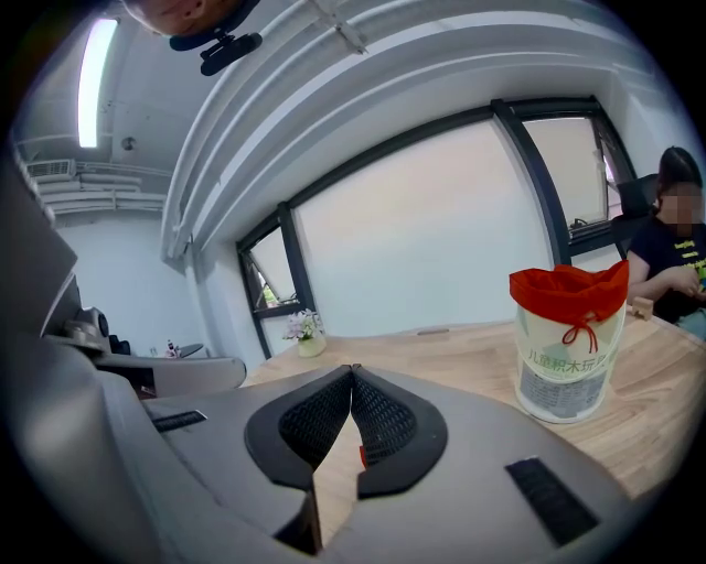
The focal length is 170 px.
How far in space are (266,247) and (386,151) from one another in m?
1.389

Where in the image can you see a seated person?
[675,248]

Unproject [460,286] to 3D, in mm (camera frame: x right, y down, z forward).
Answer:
(584, 29, 815)

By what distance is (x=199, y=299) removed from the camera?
166.9 cm

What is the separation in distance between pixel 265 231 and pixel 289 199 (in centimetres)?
40.5

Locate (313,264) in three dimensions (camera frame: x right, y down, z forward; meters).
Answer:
(-0.306, -0.130, 1.263)

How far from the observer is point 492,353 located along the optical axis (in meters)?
0.327

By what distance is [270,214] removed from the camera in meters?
1.349

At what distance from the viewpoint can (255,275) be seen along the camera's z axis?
1758 millimetres

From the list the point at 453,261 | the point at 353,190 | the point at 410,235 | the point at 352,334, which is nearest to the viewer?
the point at 453,261

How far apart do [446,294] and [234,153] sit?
1540 millimetres

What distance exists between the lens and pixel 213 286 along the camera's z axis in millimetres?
1604

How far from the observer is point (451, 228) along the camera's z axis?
79.6cm

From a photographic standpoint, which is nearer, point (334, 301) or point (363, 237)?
point (363, 237)

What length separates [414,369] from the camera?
39.0 centimetres

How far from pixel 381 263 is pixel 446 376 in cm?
76.4

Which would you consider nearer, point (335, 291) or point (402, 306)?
point (402, 306)

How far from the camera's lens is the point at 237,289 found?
1.600 metres
